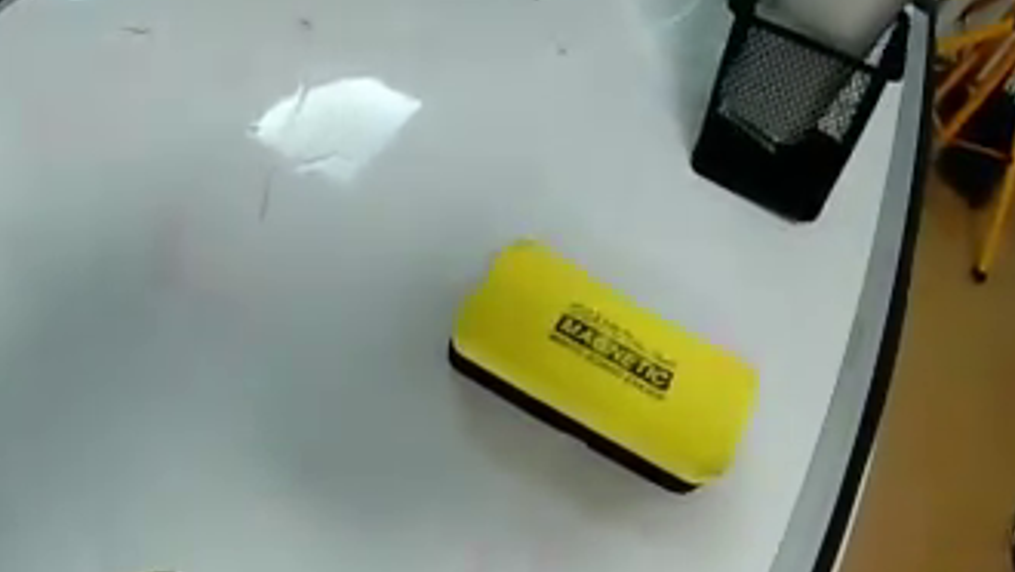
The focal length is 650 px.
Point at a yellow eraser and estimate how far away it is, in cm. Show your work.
Position in the image: (549, 339)
Opposite edges: (473, 293), (738, 444)
Span in pixels = √((738 − 473)² + (444 − 293)²) = 305 px
Physical span ≈ 10.8 cm
Depth = focal length × physical span / span in pixels = 650 × 10.8 / 305 = 23.0 cm
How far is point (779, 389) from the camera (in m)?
0.27
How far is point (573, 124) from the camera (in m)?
0.32
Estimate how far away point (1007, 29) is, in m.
1.27
